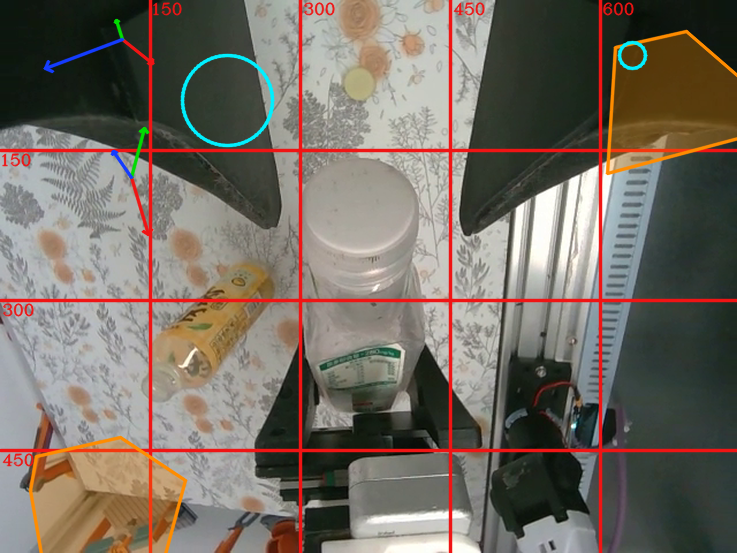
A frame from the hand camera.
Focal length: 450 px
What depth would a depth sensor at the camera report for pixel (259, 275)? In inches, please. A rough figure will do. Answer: 20 in
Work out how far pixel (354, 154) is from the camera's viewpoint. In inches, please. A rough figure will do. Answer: 18 in
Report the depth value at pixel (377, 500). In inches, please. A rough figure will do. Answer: 6 in
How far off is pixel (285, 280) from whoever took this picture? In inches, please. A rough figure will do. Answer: 22 in
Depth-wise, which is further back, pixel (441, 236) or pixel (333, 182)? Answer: Pixel (441, 236)
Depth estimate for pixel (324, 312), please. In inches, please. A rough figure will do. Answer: 8 in
